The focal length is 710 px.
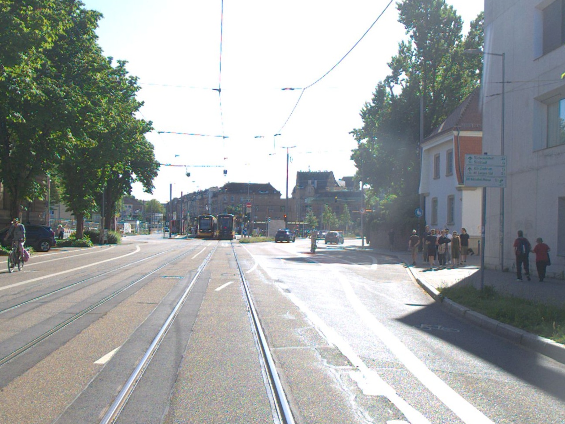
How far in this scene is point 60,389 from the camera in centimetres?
654

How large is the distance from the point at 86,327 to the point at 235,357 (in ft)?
11.3

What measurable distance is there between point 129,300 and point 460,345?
24.0ft

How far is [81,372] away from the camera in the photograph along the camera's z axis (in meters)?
7.43

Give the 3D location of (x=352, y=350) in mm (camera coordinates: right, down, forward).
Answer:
(884, 1666, 8974)

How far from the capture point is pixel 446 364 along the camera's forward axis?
336 inches

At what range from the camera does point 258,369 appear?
25.7ft

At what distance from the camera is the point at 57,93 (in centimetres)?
3228

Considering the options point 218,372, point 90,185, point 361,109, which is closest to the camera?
point 218,372

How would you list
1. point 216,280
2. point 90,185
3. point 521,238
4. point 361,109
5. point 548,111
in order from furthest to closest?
point 361,109, point 90,185, point 548,111, point 521,238, point 216,280

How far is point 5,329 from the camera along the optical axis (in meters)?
10.6

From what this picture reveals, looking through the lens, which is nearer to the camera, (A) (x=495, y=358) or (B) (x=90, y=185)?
(A) (x=495, y=358)

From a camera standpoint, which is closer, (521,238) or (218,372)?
(218,372)

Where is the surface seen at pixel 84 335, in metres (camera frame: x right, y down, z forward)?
(-2.78, 1.65, 9.88)

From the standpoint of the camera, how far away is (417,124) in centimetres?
6663

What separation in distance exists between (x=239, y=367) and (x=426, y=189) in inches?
1918

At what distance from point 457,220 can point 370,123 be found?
24629 mm

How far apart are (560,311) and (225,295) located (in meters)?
7.30

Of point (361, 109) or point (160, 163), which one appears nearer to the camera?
point (160, 163)

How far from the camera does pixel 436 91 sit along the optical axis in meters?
68.2

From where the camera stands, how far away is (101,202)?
64301 millimetres

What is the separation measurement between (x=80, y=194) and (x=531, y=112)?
1400 inches

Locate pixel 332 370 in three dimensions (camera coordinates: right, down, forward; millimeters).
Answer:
(547, 1647, 7704)
